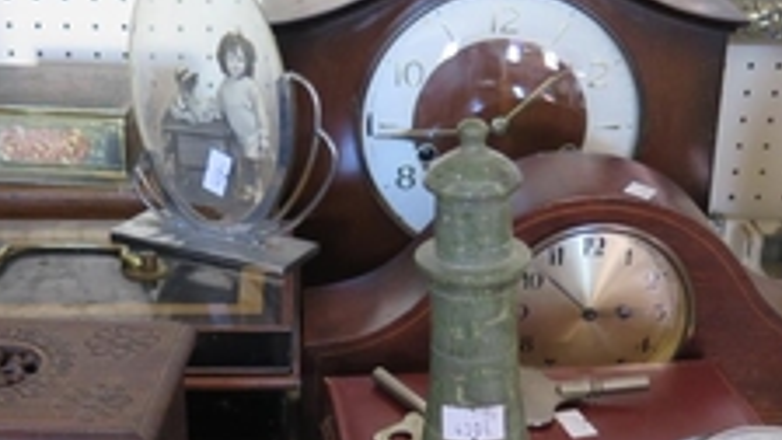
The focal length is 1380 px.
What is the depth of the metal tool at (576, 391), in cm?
88.3
